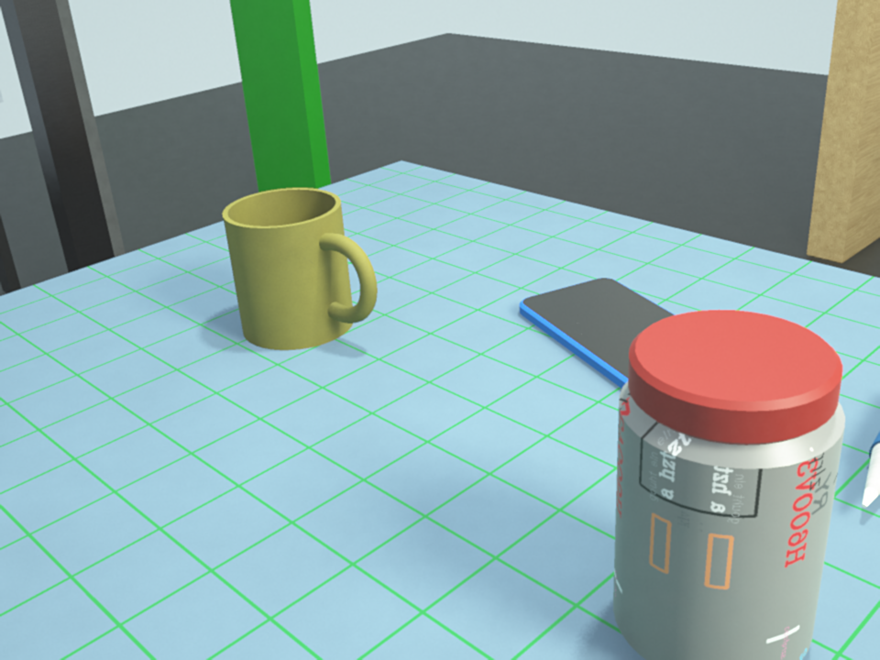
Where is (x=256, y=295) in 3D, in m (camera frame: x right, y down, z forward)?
(-0.107, -0.020, 0.556)

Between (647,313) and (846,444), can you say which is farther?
(647,313)

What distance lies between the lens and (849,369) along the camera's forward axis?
0.51 meters

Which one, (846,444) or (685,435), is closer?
(685,435)

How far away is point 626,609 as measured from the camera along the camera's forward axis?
33.3 centimetres

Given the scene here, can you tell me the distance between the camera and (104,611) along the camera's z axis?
37.7 cm

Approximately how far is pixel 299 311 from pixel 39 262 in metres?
2.98

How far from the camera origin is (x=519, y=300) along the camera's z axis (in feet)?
2.00

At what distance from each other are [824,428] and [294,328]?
341mm

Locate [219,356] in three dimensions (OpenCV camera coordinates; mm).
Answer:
(-131, 15, 566)

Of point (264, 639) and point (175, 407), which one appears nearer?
point (264, 639)

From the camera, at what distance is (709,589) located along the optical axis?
0.988 feet

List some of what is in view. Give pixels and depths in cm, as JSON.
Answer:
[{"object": "mug", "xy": [295, 269], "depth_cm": 54.5}]

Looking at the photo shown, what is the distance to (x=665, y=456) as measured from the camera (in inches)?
11.39

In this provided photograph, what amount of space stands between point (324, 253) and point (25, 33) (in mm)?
1975

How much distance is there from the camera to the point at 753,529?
288 mm

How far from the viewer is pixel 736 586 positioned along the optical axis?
0.978 ft

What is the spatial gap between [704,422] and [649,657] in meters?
0.10
